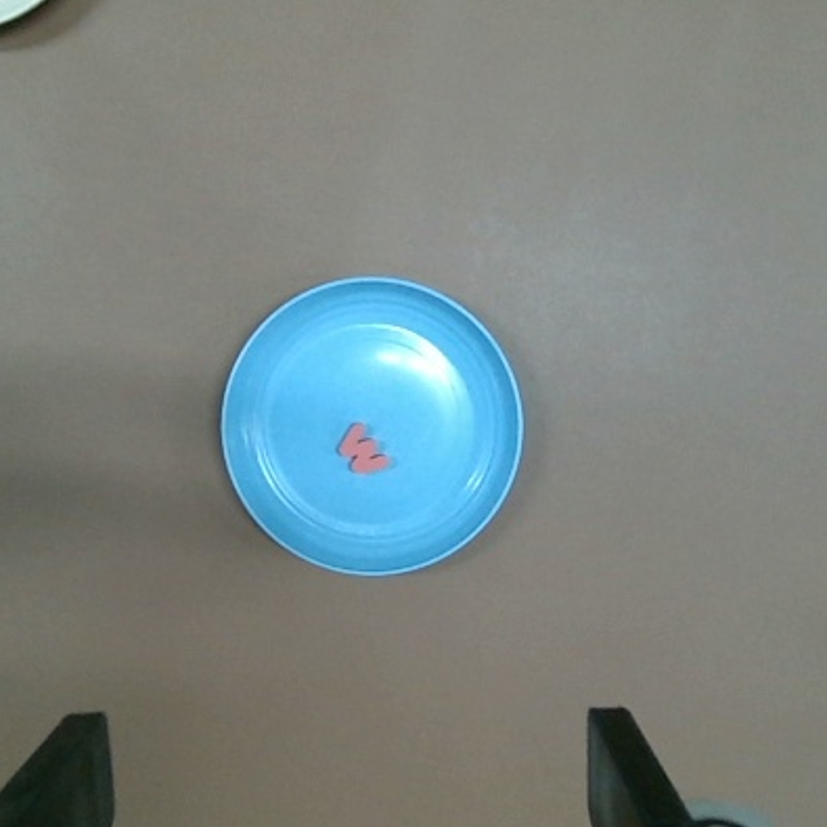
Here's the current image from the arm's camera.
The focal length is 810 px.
Does the TCP fall short of the blue plate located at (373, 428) after 20cm along its heading? Reply YES or NO. YES
